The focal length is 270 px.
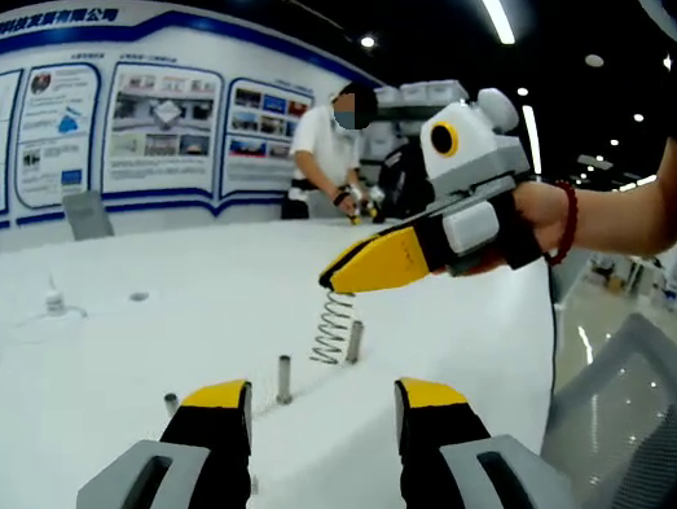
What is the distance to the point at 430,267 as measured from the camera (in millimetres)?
137

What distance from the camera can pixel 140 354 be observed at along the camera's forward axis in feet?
0.872

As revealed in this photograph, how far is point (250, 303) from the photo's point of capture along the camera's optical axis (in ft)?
1.499

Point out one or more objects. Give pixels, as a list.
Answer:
- grey chair (634, 389)
- spring (333, 325)

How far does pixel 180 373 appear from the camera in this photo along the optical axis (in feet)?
0.844

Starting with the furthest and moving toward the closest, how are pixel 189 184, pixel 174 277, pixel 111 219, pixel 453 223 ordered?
pixel 189 184 > pixel 111 219 > pixel 174 277 > pixel 453 223

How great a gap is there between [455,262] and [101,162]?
220.9 cm

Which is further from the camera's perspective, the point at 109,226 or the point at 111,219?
the point at 111,219

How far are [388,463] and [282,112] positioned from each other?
275.4 centimetres

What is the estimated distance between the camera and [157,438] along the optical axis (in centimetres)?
16.4

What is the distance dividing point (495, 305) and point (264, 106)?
246.0 centimetres

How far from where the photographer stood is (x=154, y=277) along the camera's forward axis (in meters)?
0.490

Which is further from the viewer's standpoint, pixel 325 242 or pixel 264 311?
pixel 325 242

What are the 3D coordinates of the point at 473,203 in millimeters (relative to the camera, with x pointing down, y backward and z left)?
(-28, -141, -77)

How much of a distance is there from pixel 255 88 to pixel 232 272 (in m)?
2.215

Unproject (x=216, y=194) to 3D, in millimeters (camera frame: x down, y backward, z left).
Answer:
(-511, -2142, 1032)

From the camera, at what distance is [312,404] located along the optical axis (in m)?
0.254

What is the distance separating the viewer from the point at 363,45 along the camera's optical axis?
2774 mm
